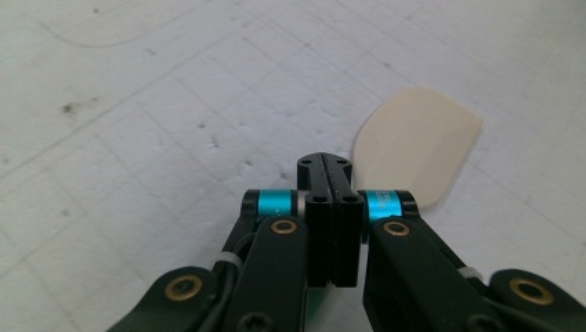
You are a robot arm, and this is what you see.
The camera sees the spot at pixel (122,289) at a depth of 9.2 centimetres.
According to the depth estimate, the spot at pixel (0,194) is 10.1 centimetres from the camera.
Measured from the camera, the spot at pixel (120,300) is 9.1 centimetres away.
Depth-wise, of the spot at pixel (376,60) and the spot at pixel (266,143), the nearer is the spot at pixel (266,143).
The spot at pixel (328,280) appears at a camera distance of 8.0 centimetres.
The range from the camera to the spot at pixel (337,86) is 13.9 centimetres.
